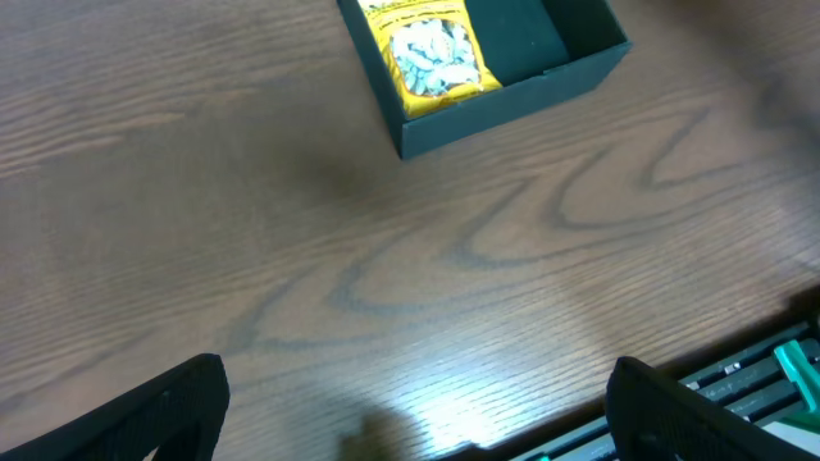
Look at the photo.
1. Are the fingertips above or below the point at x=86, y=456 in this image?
above
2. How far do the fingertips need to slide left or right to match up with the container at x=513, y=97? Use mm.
right: 82 millimeters
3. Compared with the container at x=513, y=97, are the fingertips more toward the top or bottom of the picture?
bottom
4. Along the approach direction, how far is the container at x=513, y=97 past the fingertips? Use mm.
286 millimeters
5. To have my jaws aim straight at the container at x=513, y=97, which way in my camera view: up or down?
up
